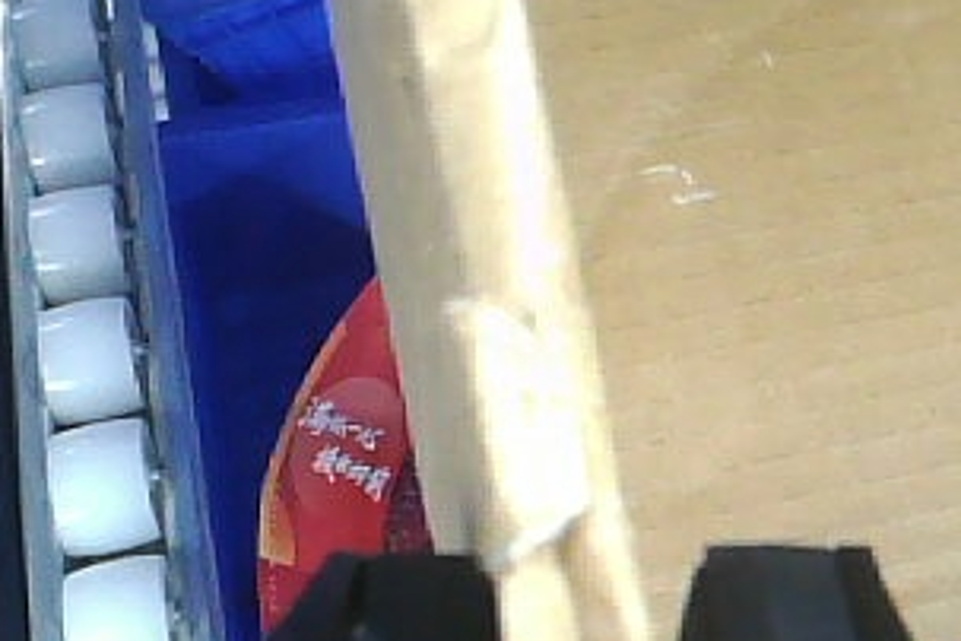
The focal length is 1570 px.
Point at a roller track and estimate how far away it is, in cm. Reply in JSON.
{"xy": [84, 341], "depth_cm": 43.1}
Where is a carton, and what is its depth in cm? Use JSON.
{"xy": [924, 471], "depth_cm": 31.2}
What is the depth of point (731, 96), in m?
0.342
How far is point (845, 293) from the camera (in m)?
0.325
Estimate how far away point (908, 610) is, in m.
0.301
